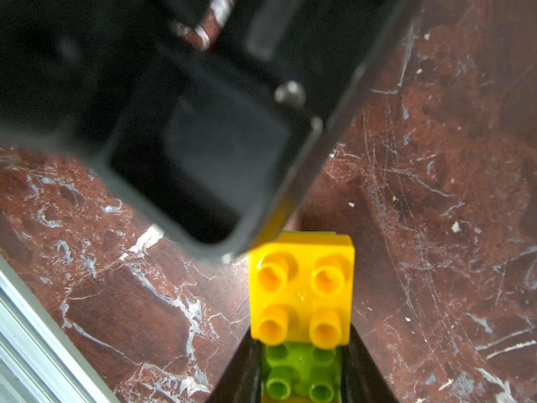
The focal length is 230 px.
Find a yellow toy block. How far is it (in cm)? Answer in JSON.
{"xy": [301, 269], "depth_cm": 7.4}
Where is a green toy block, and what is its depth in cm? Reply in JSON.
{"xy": [301, 370], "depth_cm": 8.2}
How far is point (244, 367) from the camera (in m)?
0.069
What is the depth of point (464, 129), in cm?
12.7
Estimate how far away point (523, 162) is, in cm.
12.8
